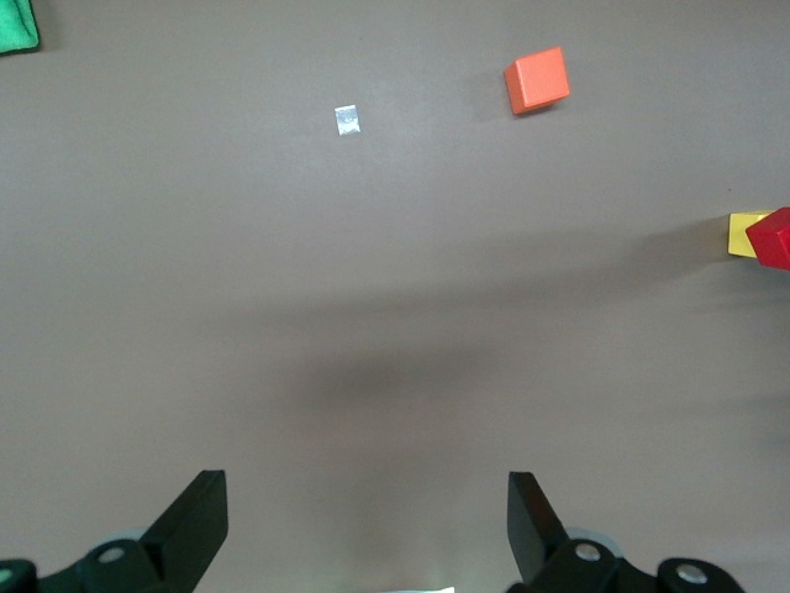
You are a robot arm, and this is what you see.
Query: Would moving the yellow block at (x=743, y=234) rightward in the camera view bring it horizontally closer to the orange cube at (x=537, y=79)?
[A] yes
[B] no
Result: [B]
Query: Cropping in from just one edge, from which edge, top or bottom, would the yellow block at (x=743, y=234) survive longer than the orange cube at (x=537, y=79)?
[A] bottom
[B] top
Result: [B]
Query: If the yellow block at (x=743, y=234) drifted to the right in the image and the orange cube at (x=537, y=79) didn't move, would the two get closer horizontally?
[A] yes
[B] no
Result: [B]
